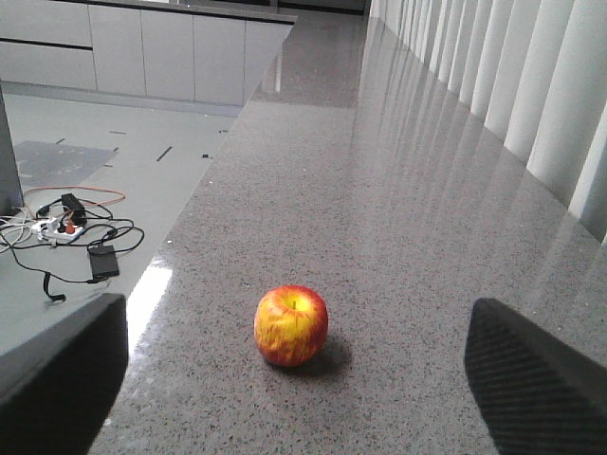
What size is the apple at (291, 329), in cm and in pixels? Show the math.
Real size ≈ 7.8 cm
Endpoints: (291, 284), (291, 366)
Size in pixels = 366 − 284 = 82 px
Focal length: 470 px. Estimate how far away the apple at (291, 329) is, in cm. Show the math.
Depth = focal length × real size ÷ size in pixels = 470 × 7.8 ÷ 82 = 44.7 cm
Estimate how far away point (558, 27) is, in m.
0.962
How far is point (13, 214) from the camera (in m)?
2.270
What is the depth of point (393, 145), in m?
1.086
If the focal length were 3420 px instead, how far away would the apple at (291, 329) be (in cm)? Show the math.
Depth = focal length × real size ÷ size in pixels = 3420 × 7.8 ÷ 82 = 325.3 cm
